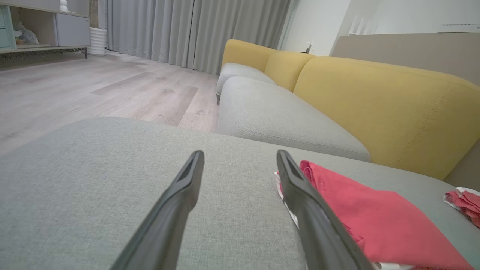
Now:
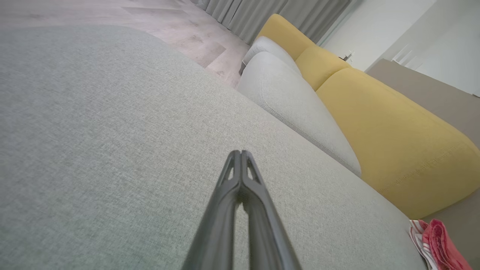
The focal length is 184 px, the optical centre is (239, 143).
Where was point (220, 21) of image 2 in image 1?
[185, 66]
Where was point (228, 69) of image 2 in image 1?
[206, 106]
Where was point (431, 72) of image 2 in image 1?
[391, 29]
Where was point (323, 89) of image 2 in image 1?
[299, 87]
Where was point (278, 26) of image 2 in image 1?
[237, 48]
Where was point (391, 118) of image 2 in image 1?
[372, 88]
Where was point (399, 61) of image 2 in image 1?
[357, 32]
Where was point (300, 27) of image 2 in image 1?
[257, 41]
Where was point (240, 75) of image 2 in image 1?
[218, 106]
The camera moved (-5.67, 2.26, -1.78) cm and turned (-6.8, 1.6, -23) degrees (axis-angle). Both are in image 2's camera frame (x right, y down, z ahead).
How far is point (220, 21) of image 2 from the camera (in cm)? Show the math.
Same point in image 1: (185, 66)
Lens distortion: small
Corrected for the turn = (185, 66) rotated by (6.8, -1.6, 23) degrees = (217, 21)
Shift in x = 217 - 220 = -3 px, too small to triangulate
Depth ≈ 320.3 cm
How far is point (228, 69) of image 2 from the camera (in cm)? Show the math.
Same point in image 1: (206, 106)
Lens distortion: small
Corrected for the turn = (206, 106) rotated by (6.8, -1.6, 23) degrees = (222, 71)
Shift in x = 222 - 228 = -6 px, too small to triangulate
Depth ≈ 170.8 cm
